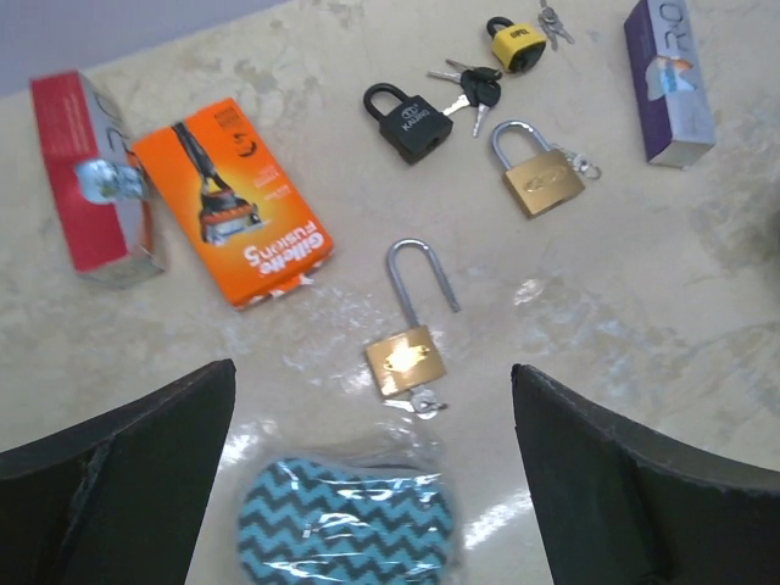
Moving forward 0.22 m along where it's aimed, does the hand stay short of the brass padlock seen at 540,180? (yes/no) yes
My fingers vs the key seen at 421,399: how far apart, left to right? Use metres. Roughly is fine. right by 0.03 m
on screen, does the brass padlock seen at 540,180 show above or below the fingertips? above
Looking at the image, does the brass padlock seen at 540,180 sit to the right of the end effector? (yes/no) yes
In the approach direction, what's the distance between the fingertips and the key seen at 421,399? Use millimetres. about 120 mm
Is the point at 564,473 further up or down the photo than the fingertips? down
